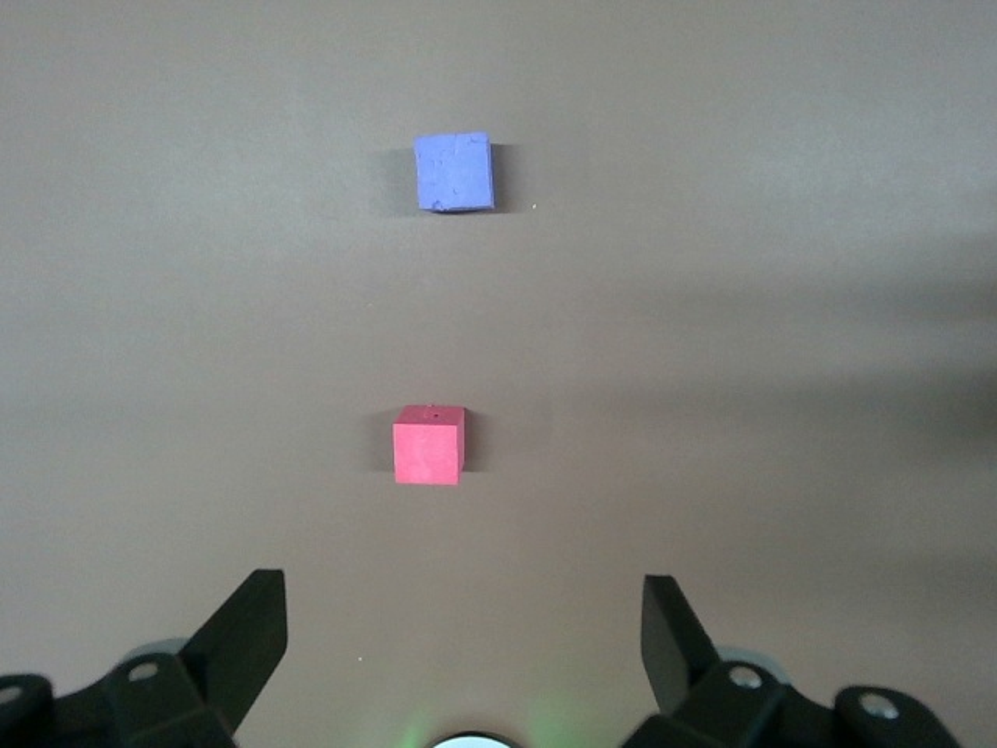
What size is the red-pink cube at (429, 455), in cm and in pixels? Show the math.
Real size: about 7.6 cm
Opposite edges: (429, 405), (429, 483)
Apparent size = 483 - 405 = 78 px
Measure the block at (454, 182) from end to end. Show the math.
Real size: about 6.1 cm
Opposite edges: (452, 135), (456, 211)
Apparent size = sqrt((456 - 452)^2 + (211 - 135)^2) = 76 px
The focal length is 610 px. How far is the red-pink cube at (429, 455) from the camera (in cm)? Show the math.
Distance from the camera = focal length * real size / apparent size = 610 * 7.6 / 78 = 59.4 cm
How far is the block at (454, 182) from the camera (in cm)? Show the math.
Distance from the camera = focal length * real size / apparent size = 610 * 6.1 / 76 = 49.0 cm
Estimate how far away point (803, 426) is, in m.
0.604
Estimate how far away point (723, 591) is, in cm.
65.0
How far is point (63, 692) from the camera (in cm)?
71.5
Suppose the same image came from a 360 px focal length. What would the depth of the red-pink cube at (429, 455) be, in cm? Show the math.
Distance from the camera = focal length * real size / apparent size = 360 * 7.6 / 78 = 35.1 cm
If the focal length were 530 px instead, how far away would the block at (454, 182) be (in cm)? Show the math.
Distance from the camera = focal length * real size / apparent size = 530 * 6.1 / 76 = 42.5 cm
